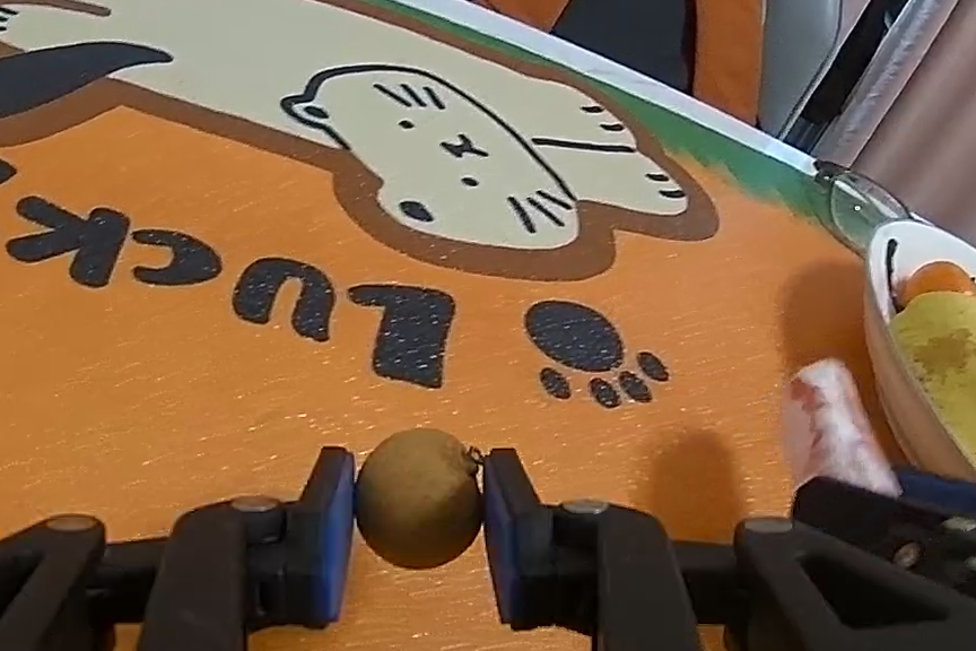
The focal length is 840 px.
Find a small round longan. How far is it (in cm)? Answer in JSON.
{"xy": [419, 496], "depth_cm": 13.7}
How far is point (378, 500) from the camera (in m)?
0.139
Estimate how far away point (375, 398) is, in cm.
23.1
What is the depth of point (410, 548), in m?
0.138
